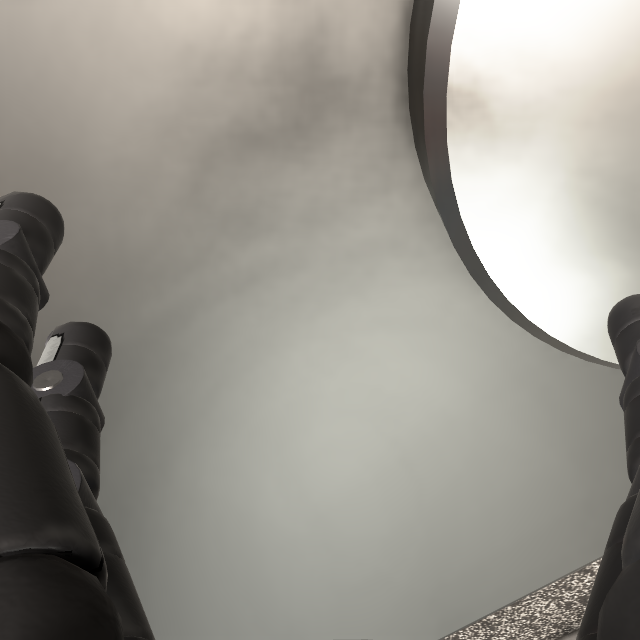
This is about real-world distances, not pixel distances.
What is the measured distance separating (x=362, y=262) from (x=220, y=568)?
13.61 inches

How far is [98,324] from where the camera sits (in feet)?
1.148

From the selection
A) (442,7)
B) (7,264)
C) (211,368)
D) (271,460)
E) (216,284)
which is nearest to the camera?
(7,264)

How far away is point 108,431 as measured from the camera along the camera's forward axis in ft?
1.331

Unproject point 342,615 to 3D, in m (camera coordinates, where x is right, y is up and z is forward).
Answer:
(0.023, -0.304, 0.563)

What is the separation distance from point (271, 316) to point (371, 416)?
0.113 m

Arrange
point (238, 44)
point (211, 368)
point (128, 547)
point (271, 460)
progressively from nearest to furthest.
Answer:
point (238, 44) < point (211, 368) < point (271, 460) < point (128, 547)

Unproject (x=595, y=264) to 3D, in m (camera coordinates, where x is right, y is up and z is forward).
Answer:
(0.132, 0.027, 0.263)

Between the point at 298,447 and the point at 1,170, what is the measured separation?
0.266 metres

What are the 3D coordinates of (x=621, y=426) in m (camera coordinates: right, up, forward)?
(0.225, -0.079, 0.408)

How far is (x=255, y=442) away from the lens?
41.4cm

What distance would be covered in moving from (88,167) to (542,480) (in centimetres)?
40.0

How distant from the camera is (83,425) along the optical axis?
0.117 metres

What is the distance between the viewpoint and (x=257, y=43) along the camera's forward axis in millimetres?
258

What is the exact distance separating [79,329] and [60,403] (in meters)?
0.030

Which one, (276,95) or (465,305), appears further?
(465,305)

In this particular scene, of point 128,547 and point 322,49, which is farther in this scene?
point 128,547

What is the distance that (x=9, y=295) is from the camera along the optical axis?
0.300 feet

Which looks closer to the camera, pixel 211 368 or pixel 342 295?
pixel 342 295

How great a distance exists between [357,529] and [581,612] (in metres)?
2.164

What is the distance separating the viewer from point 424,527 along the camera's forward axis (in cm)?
47.8

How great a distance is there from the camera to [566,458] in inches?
16.85

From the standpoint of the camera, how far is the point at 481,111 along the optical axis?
223mm
